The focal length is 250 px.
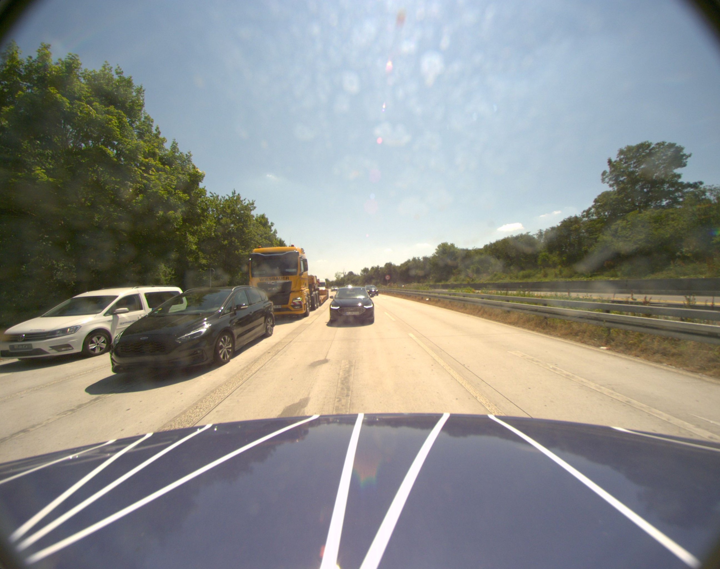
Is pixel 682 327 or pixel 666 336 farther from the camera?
pixel 682 327

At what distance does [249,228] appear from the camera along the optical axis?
80.5 ft

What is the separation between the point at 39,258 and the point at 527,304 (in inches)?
789

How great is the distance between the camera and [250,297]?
7.19m

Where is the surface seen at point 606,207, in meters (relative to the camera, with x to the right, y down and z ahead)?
(25.30, -8.26, 26.10)

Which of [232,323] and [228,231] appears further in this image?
[228,231]

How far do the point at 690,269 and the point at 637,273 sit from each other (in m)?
2.91

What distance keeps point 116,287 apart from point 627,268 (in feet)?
116

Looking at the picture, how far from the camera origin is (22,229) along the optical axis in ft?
29.5

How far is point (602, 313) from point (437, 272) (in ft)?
184

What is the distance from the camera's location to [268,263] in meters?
13.6

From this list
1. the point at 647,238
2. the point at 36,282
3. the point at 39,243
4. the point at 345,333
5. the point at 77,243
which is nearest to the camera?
the point at 345,333

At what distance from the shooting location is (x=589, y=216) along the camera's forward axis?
92.2 feet

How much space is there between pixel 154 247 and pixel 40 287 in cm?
440

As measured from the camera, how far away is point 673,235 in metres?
19.2

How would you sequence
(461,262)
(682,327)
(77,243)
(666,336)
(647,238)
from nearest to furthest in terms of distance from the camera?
(666,336), (682,327), (77,243), (647,238), (461,262)

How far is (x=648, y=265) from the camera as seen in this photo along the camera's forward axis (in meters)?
20.1

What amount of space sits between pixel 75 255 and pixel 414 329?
49.7ft

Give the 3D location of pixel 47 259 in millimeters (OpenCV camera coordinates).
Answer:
(-14162, -1277, 11415)

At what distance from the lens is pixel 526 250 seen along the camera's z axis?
109 feet

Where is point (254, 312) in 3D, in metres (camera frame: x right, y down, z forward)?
(-2.96, 0.70, 6.97)

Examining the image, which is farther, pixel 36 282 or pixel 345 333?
pixel 36 282

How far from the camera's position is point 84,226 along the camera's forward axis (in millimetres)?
10091
